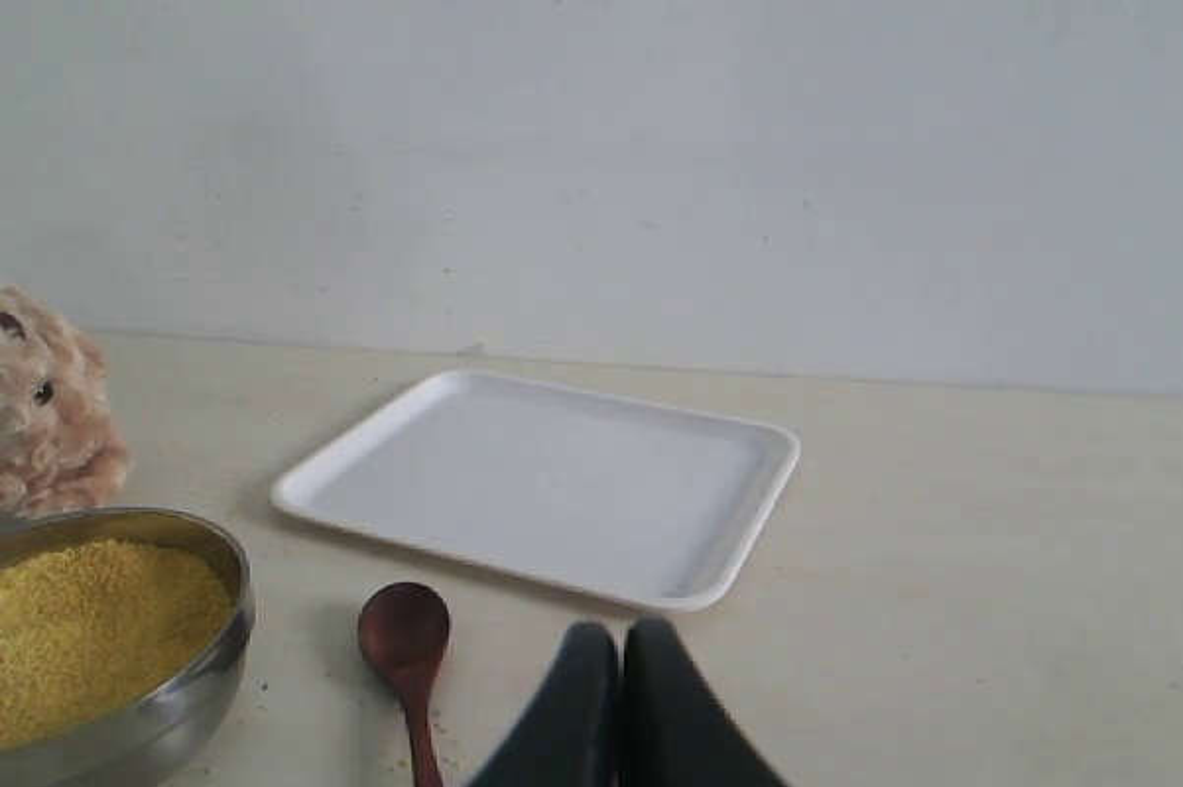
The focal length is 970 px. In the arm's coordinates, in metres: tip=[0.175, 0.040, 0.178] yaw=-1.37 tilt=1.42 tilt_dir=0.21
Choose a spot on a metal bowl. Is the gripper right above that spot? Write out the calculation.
Metal bowl: pixel (85, 772)
Going straight down, the gripper lands: below the image
Offset right in the image: about -0.173 m
Offset up in the image: about 0.132 m
Image right, in the arm's axes = (cos(yaw), sin(yaw)) = (cos(-1.37), sin(-1.37)) = (0.199, -0.980)
Image up, in the arm's axes = (-sin(yaw), cos(yaw)) = (0.980, 0.199)
Move = offset right * image right + offset up * image up = -0.173 * (0.199, -0.980) + 0.132 * (0.980, 0.199) = (0.095, 0.196) m
Goal = tip + move = (0.175, 0.040) + (0.095, 0.196) = (0.270, 0.236) m
Distance to move = sqrt(0.095^2 + 0.196^2) = 0.218 m
Lined up (within 0.02 m)? 0.218 >= 0.02, so no
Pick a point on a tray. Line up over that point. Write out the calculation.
Tray: pixel (636, 502)
Going straight down, the gripper lands: below the image
Offset right in the image: about 0.005 m
Offset up in the image: about 0.357 m
Image right, in the arm's axes = (cos(yaw), sin(yaw)) = (cos(-1.37), sin(-1.37)) = (0.199, -0.980)
Image up, in the arm's axes = (-sin(yaw), cos(yaw)) = (0.980, 0.199)
Move = offset right * image right + offset up * image up = 0.005 * (0.199, -0.980) + 0.357 * (0.980, 0.199) = (0.351, 0.066) m
Goal = tip + move = (0.175, 0.040) + (0.351, 0.066) = (0.526, 0.106) m
Distance to move = sqrt(0.351^2 + 0.066^2) = 0.357 m
Lined up to begin with (within 0.02 m)? 0.357 >= 0.02, so no
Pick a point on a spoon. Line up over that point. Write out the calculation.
Spoon: pixel (404, 620)
Going straight down, the gripper lands: below the image
Offset right in the image: about -0.099 m
Offset up in the image: about 0.246 m
Image right, in the arm's axes = (cos(yaw), sin(yaw)) = (cos(-1.37), sin(-1.37)) = (0.199, -0.980)
Image up, in the arm's axes = (-sin(yaw), cos(yaw)) = (0.980, 0.199)
Move = offset right * image right + offset up * image up = -0.099 * (0.199, -0.980) + 0.246 * (0.980, 0.199) = (0.221, 0.146) m
Goal = tip + move = (0.175, 0.040) + (0.221, 0.146) = (0.396, 0.186) m
Distance to move = sqrt(0.221^2 + 0.146^2) = 0.265 m
Lined up to begin with (within 0.02 m)? 0.265 >= 0.02, so no
